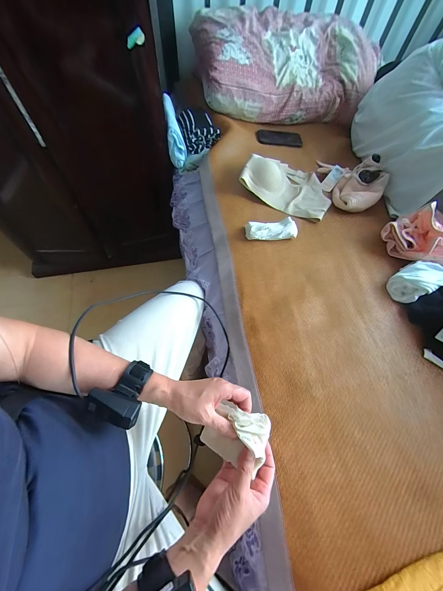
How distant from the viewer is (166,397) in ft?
1.126

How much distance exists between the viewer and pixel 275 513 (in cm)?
38.9

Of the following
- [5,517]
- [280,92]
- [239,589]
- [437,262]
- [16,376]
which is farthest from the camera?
[280,92]

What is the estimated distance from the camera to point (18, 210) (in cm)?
91.2

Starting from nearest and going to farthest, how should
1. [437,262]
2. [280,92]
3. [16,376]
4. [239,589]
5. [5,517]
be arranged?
[5,517] < [16,376] < [239,589] < [437,262] < [280,92]

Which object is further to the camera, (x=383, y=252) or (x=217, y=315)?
(x=383, y=252)

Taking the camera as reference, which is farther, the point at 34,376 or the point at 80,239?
the point at 80,239

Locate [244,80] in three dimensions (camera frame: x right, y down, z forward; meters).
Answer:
(0.081, -0.751, 0.841)

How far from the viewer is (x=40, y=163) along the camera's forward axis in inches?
29.22

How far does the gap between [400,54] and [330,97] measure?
69.4cm

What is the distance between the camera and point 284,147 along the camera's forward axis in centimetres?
93.9

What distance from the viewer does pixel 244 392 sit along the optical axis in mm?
358

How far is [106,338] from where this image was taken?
1.597 feet

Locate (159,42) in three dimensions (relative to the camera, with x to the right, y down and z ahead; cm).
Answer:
(-13.9, -57.2, 54.4)

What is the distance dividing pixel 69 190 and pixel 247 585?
1124 millimetres

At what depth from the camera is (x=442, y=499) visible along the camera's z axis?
39.9 cm

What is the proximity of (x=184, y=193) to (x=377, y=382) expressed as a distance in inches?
30.30

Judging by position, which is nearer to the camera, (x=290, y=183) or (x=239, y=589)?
(x=239, y=589)

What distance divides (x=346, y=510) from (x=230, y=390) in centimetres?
28.8

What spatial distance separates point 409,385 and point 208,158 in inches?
33.88

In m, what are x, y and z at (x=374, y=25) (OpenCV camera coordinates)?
(0.719, -1.262, 1.122)

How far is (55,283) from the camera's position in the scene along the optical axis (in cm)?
114.6

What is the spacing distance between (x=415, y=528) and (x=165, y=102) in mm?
1216
